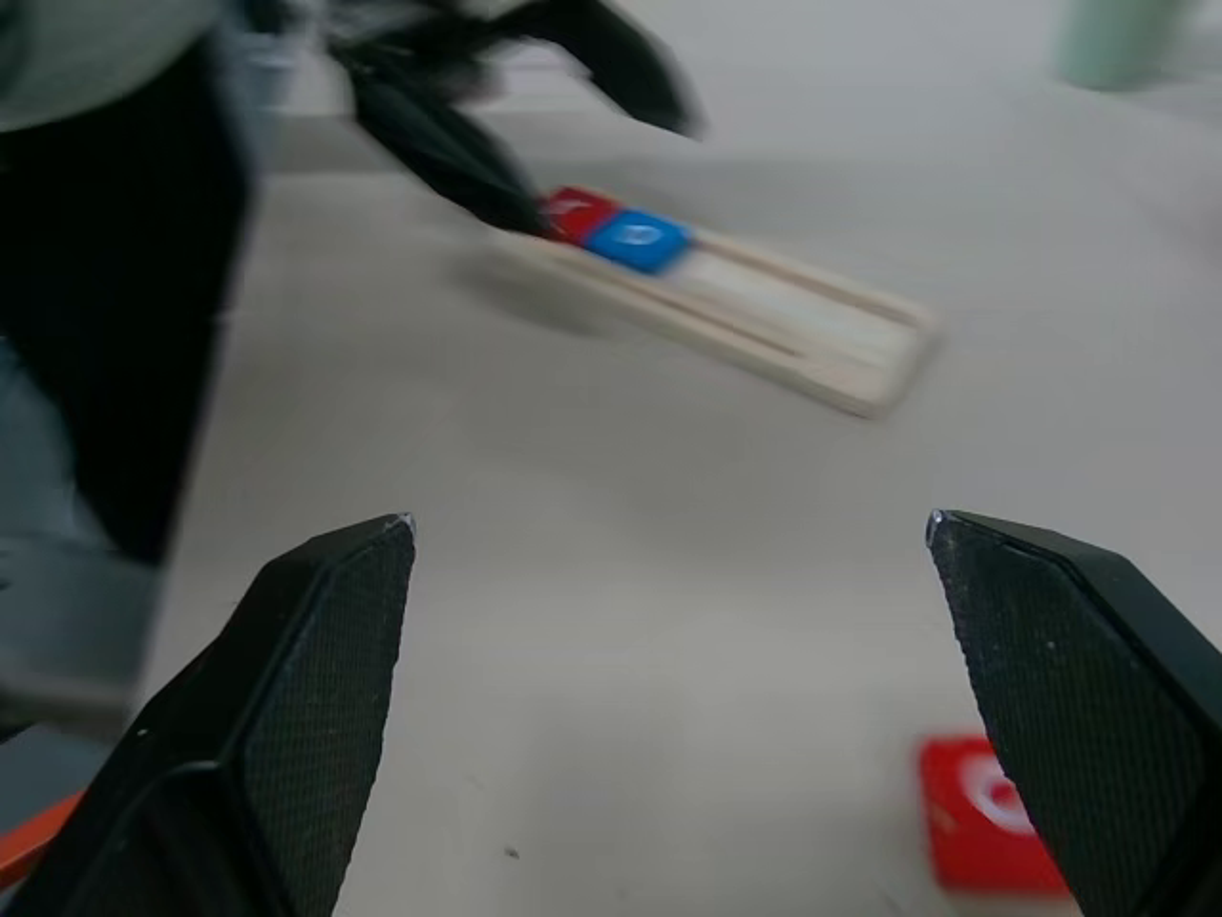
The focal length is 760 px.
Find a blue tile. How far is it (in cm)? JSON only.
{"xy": [638, 239], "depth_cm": 29.4}
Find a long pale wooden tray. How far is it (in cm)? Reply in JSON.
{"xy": [860, 373], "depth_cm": 24.8}
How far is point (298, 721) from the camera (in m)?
0.065
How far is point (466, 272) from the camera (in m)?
0.296
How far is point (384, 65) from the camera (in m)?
0.227
